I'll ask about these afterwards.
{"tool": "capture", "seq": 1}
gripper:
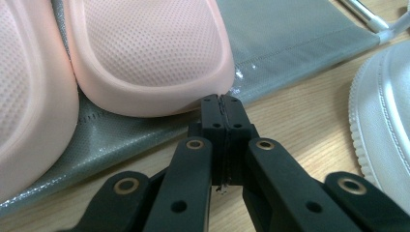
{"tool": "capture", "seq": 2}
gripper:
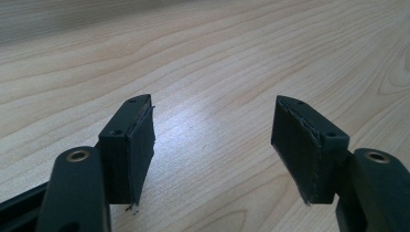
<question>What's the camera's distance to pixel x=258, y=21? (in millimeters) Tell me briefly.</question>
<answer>Looking through the camera, pixel x=258, y=21 is about 222 mm away.</answer>
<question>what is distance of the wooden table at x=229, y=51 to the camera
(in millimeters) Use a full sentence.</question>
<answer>From the viewpoint of this photo, the wooden table at x=229, y=51 is 191 mm away.</answer>
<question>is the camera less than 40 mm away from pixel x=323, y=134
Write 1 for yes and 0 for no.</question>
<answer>0</answer>
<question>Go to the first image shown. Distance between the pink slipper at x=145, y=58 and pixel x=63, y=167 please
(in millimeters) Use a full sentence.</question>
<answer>Pixel x=63, y=167 lies at a distance from the pink slipper at x=145, y=58 of about 60 mm.</answer>
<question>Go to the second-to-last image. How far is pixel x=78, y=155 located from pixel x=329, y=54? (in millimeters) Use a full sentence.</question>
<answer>In the real scene, pixel x=78, y=155 and pixel x=329, y=54 are separated by 187 mm, point to point.</answer>
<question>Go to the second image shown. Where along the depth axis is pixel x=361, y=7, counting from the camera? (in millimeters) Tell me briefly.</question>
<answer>The depth at pixel x=361, y=7 is 303 mm.</answer>
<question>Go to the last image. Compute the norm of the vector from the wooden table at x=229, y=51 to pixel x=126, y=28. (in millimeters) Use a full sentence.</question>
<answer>The segment joining the wooden table at x=229, y=51 and pixel x=126, y=28 has a length of 80 mm.</answer>
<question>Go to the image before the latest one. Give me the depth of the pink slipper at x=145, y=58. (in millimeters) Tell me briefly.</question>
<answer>The depth at the pink slipper at x=145, y=58 is 98 mm.</answer>
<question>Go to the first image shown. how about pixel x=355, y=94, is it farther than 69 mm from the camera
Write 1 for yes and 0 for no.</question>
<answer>1</answer>
